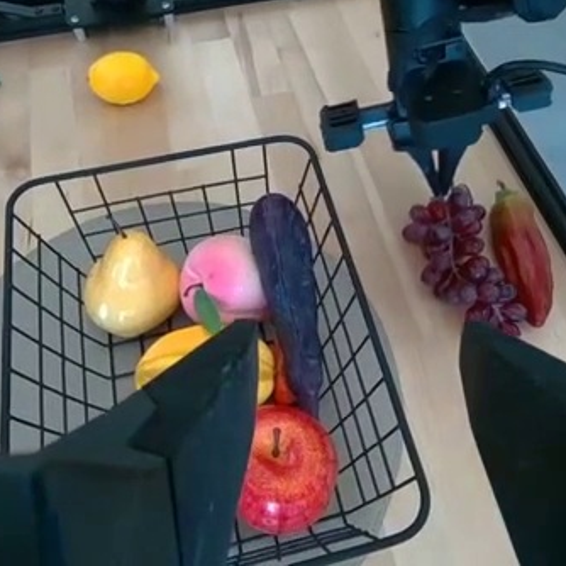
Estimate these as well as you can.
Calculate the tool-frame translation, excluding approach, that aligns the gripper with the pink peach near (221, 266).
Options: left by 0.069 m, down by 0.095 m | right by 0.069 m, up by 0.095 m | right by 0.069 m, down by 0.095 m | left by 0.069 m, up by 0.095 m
left by 0.069 m, down by 0.095 m
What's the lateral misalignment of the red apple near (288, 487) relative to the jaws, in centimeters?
Left by 1.6 cm
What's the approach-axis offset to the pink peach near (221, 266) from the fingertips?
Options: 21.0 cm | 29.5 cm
29.5 cm
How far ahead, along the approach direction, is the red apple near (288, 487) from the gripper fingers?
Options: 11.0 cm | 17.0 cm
17.0 cm
